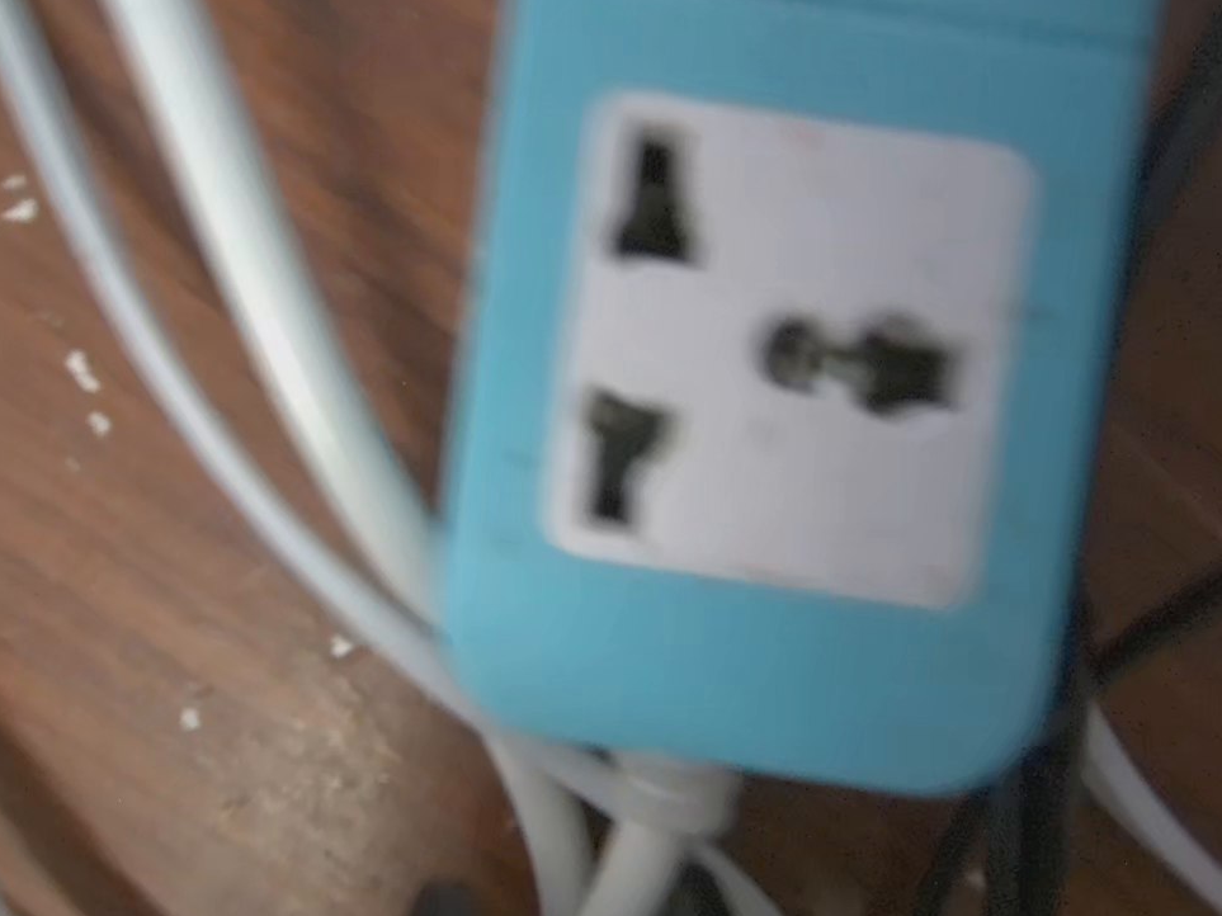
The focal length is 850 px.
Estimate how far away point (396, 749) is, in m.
0.10
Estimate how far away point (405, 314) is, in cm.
9.9
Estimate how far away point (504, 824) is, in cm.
10.1
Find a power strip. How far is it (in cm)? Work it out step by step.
Position in the image: (835, 0)
Endpoints: (488, 148), (1124, 241)
Apparent size = √((1124 − 488)² + (241 − 148)²) = 643 px
Physical size ≈ 5.1 cm
Depth = focal length × physical size / apparent size = 850 × 5.1 / 643 = 6.7 cm
